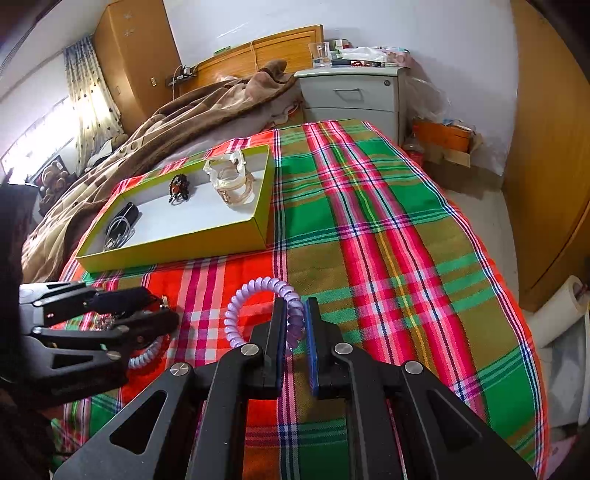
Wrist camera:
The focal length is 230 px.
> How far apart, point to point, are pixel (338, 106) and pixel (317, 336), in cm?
Roughly 88.2 cm.
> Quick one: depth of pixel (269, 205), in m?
Roughly 0.223 m.
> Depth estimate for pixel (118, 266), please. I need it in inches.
Roughly 8.0 in.
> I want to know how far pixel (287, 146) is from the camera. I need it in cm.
Roughly 31.9 cm.
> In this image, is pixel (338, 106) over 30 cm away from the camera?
Yes.
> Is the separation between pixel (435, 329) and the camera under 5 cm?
No.
